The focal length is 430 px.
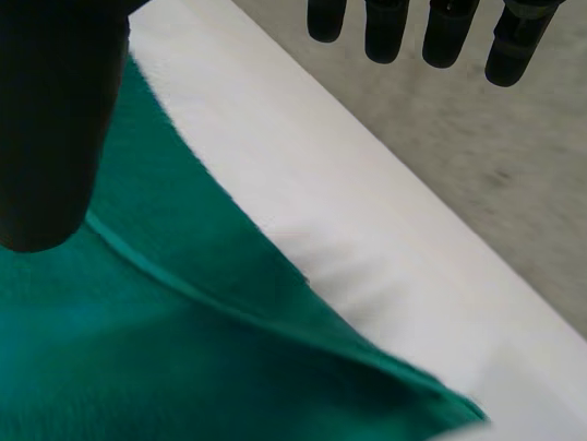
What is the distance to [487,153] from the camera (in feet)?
1.761

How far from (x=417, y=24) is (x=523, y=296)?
373 millimetres

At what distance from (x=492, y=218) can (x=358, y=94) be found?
262 millimetres

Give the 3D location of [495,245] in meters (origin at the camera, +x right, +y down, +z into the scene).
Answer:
(0.260, 0.031, 0.543)

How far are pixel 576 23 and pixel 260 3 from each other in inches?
18.58

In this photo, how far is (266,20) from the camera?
710 millimetres

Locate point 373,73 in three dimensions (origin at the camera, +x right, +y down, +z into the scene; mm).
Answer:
(117, -213, 616)

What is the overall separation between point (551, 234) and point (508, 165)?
96 mm

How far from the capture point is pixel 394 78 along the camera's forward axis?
0.598 m

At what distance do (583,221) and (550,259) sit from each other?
0.189 feet

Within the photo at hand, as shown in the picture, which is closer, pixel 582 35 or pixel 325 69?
pixel 582 35

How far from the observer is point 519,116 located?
1.661 ft

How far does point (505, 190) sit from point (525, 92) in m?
0.120

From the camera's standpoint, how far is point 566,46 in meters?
0.463

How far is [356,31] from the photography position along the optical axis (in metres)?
0.620

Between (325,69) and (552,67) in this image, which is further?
(325,69)

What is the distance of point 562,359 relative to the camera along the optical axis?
0.425 metres

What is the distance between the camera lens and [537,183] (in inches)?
19.93

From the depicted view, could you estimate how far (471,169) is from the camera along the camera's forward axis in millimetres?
551

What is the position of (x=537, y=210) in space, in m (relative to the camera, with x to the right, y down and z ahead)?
(0.296, -0.013, 0.510)
